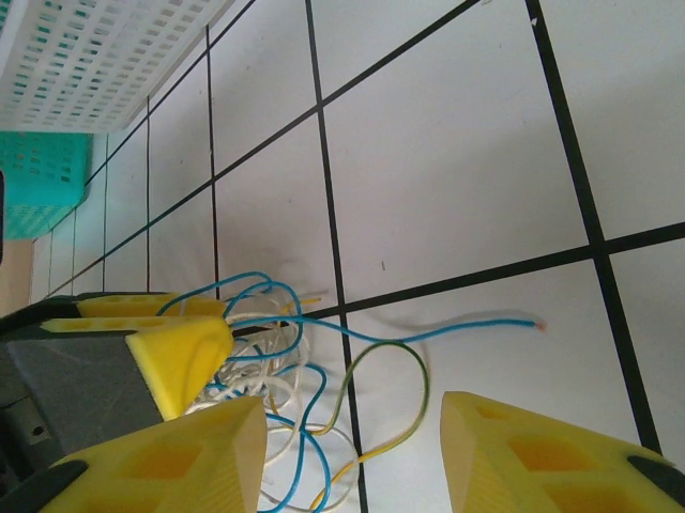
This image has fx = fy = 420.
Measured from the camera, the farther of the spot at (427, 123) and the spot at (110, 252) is the spot at (110, 252).
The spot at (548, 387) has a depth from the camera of 4.8 in.
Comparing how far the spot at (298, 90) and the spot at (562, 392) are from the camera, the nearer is the spot at (562, 392).
